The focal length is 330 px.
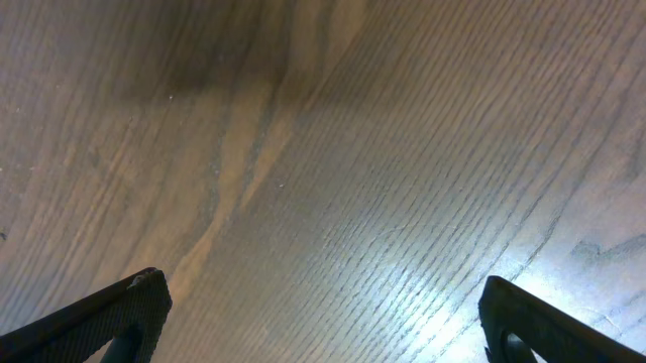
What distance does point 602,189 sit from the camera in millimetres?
190

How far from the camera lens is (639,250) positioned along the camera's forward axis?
7.64 inches

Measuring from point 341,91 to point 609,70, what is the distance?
0.148 meters

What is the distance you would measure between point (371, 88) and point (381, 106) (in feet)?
0.039

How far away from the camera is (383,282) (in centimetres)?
21.2

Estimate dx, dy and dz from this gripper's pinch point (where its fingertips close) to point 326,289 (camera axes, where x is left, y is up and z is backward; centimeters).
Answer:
(-0.4, -3.8, -12.2)

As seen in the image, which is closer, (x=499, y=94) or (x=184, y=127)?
(x=499, y=94)

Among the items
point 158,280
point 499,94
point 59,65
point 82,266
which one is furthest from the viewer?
point 82,266

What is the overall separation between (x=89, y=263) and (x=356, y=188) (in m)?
0.196

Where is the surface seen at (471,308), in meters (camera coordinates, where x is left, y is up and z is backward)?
(-0.098, -0.082, -0.209)

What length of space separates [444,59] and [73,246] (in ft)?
0.900

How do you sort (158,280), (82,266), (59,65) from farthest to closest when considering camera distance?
(82,266)
(59,65)
(158,280)

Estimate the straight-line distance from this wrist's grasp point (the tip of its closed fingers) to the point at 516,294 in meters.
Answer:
0.051

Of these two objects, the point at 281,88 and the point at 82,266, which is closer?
the point at 281,88

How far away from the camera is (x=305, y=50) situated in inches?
7.57

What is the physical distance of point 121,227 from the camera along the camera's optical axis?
223 mm

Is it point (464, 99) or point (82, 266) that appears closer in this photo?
point (464, 99)

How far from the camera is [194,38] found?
197mm

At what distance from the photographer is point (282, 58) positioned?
0.194 m

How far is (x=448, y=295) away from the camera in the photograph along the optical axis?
209mm

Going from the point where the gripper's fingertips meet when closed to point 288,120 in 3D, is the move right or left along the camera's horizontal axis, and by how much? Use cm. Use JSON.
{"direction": "left", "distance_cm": 1.9}

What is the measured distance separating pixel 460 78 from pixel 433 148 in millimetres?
43

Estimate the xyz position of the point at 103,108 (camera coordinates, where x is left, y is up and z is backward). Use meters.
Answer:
(0.140, 0.046, -0.210)

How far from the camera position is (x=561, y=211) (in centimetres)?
19.4

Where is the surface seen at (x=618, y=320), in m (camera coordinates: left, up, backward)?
(-0.185, -0.087, -0.202)

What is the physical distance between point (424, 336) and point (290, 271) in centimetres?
9.9

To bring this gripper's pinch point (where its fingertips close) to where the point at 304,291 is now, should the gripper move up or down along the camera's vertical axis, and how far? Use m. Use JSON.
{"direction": "down", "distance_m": 0.040}
